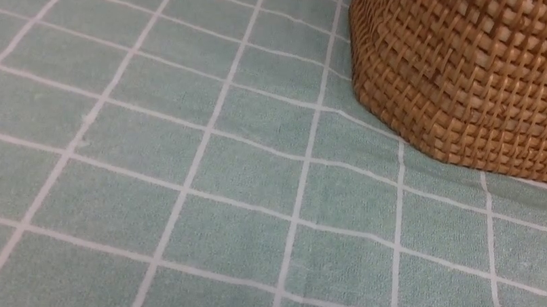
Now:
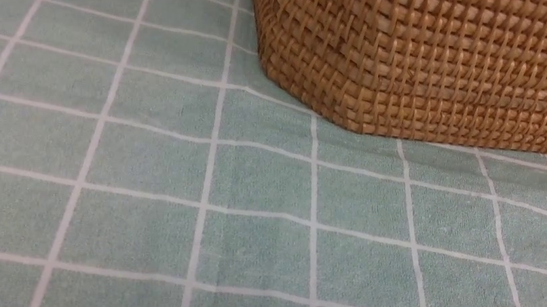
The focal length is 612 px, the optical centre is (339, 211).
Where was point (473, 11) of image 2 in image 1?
out of view
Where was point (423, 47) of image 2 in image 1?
[518, 84]
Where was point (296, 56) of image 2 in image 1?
[390, 84]
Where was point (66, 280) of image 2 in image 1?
[168, 277]
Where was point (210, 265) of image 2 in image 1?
[298, 277]
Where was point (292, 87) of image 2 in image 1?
[383, 113]
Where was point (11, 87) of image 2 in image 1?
[128, 94]
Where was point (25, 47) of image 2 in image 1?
[142, 58]
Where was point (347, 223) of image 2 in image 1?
[429, 250]
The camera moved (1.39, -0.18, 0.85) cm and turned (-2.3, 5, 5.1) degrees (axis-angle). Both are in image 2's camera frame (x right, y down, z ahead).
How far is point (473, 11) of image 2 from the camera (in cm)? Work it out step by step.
Match in image 1: out of view, so can't triangulate
Estimated depth ≈ 27.6 cm
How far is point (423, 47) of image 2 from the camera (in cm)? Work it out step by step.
Match in image 1: (518, 84)
Lens distortion: small
Without the rotation = (518, 84) rotated by (2.3, -5, -5.1) degrees = (450, 48)
Disparity in x = 450 - 423 = 27 px
Pixels from centre = 450 - 339 = 111 px
Depth = (focal length * move right - pixels from centre * move ahead) / disparity = (612 * 1.39 - 111 * 0.85) / 27 = (850.68 - 94.35) / 27 = 756.33 / 27 = 28.0 cm
